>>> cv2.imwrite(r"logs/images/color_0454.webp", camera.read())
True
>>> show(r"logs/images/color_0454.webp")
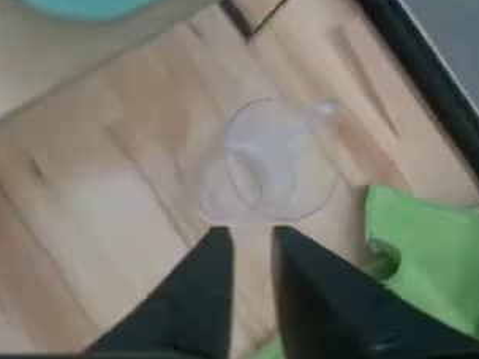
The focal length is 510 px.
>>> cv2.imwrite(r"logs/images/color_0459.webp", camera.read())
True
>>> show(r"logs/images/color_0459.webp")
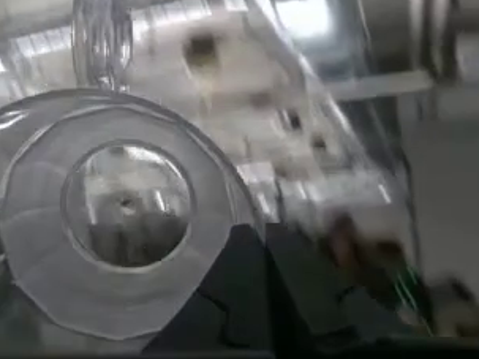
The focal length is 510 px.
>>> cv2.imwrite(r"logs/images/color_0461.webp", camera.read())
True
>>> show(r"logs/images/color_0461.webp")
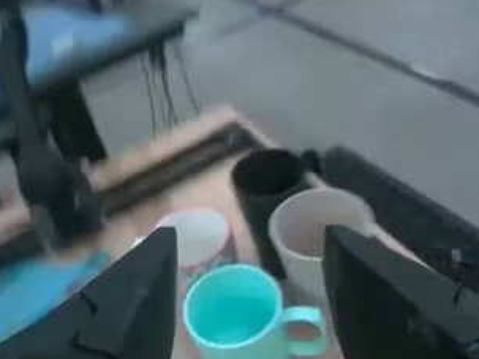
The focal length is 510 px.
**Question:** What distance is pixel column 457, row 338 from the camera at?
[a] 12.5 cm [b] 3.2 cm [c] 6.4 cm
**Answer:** c

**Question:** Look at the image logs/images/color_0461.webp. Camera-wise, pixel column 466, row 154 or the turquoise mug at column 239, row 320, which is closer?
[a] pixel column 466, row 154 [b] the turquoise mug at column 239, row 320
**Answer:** b

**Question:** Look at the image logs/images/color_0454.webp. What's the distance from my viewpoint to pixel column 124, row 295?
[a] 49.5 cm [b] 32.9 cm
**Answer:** b

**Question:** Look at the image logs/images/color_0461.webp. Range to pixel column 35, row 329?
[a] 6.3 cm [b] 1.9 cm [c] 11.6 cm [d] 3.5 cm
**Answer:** a

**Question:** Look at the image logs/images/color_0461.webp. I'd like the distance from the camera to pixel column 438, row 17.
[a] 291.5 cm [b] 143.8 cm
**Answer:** a

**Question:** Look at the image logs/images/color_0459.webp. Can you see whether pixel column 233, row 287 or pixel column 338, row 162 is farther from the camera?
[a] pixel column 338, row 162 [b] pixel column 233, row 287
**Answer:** a

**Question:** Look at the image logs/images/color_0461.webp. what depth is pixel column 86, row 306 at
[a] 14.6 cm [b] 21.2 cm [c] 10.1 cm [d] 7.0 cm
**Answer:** d

